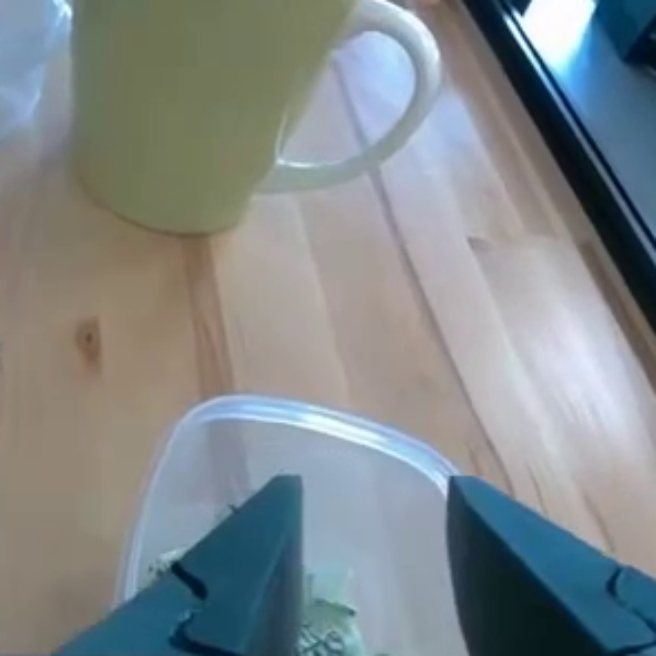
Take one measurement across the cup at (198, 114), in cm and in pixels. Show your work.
True size ≈ 12.2 cm
Edge pixels: (74, 114), (425, 114)
Apparent size = 425 - 74 = 351 px
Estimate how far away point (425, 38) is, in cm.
23.2
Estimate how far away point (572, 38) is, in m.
3.05
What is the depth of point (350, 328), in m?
0.29
